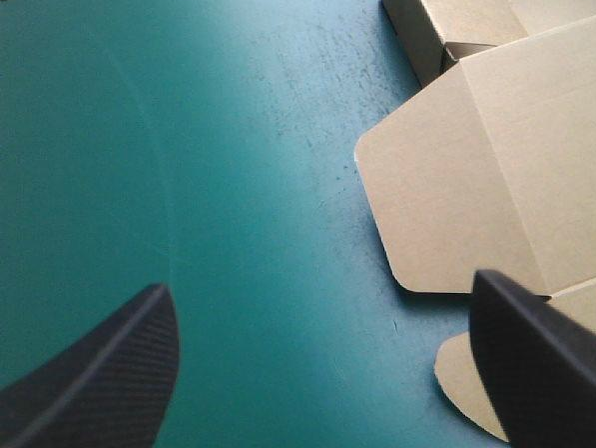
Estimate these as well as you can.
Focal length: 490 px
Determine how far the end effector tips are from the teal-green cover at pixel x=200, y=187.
About 375 mm.
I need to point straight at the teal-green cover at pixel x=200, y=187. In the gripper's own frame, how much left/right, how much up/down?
Left: 110 mm / down: 101 mm.
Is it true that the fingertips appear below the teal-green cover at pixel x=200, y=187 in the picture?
Yes.
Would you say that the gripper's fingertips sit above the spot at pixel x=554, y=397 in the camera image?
Yes.
